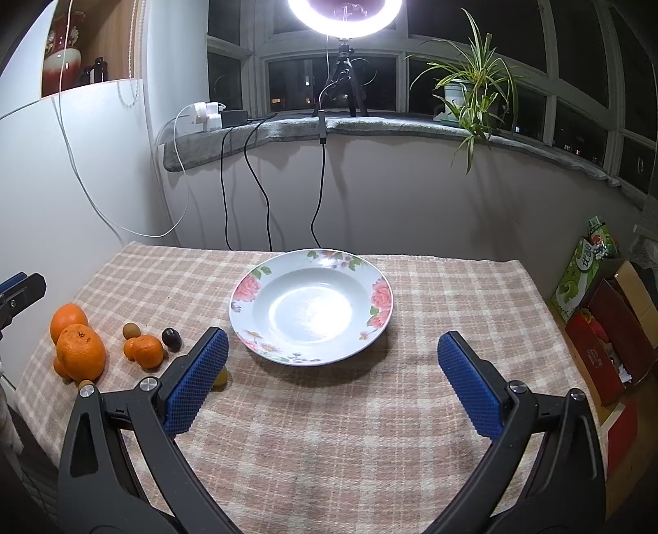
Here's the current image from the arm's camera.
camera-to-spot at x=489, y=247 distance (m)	0.540
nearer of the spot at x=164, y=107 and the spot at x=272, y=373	spot at x=272, y=373
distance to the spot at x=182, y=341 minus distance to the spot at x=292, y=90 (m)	-0.818
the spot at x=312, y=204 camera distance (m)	0.547
